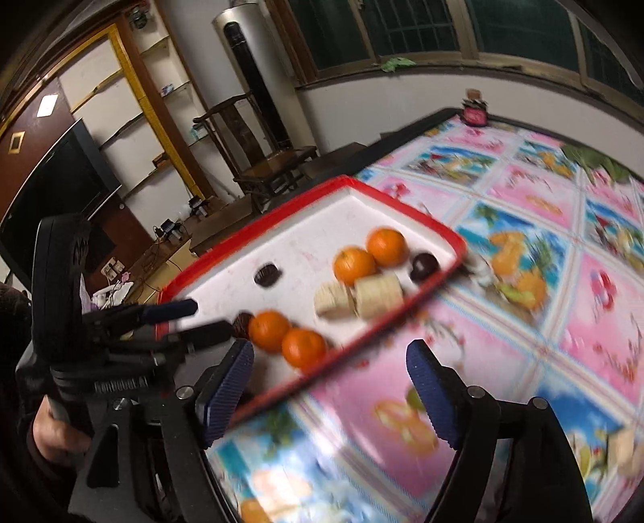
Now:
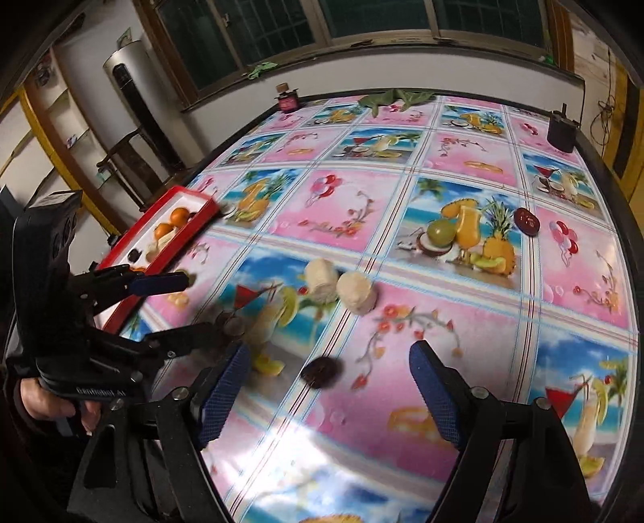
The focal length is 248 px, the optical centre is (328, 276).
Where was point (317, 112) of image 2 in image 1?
[518, 143]
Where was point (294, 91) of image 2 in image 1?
[484, 104]
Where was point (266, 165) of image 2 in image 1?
[505, 205]
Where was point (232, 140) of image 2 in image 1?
[404, 136]
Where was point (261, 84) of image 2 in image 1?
[395, 80]
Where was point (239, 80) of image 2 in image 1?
[368, 69]
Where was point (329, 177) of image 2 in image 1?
[601, 275]
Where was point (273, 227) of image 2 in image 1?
[566, 340]
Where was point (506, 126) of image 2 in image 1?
out of view
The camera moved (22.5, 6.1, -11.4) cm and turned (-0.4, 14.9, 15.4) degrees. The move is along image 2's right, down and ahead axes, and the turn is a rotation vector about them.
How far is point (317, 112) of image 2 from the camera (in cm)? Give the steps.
Same point in image 1: (518, 143)
Lens distortion: too large to triangulate
Estimated depth ≈ 51.5 cm
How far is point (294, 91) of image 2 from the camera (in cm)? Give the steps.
Same point in image 1: (484, 104)
Lens distortion: too large to triangulate
Estimated depth ≈ 54.1 cm
